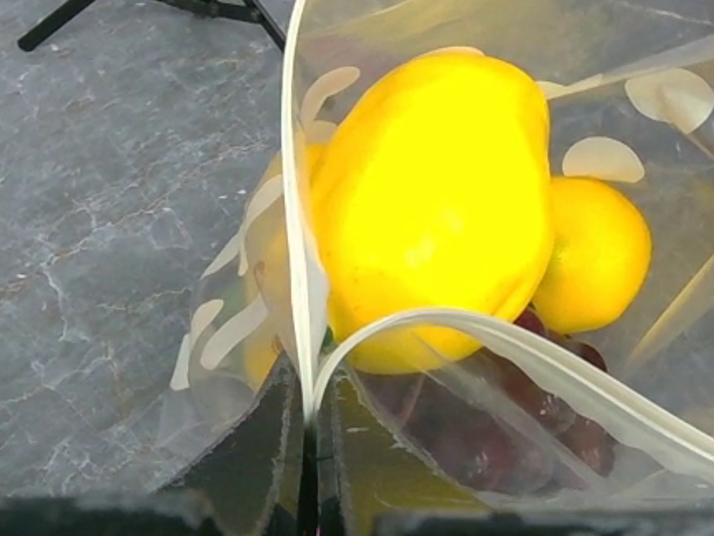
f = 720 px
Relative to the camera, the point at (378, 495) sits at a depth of 7.8 centimetres.
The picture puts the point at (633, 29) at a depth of 18.1 centimetres.
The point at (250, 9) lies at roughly 39.8 centimetres from the camera.
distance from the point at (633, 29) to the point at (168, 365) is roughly 24.4 centimetres
